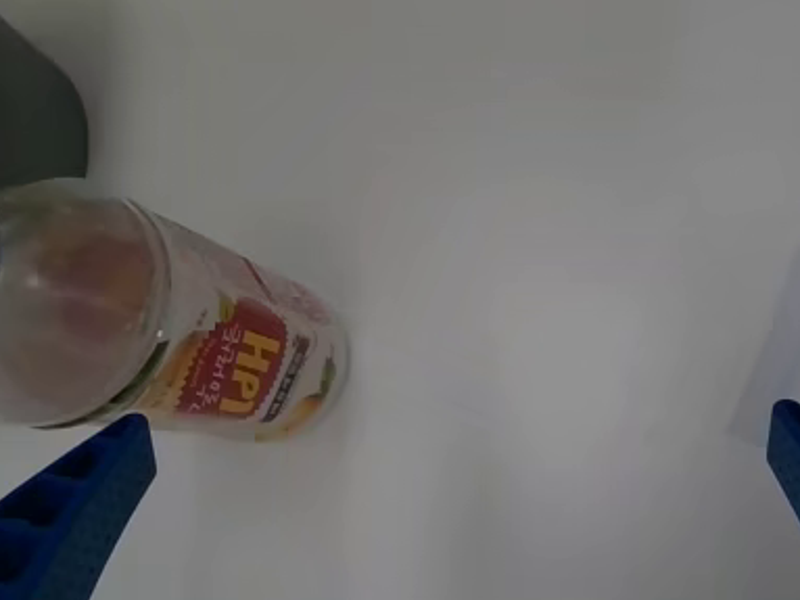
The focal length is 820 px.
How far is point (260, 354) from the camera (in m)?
0.277
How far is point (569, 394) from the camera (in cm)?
32.7
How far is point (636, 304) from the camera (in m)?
0.331
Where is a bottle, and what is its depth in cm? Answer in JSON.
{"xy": [151, 333], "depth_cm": 21.5}
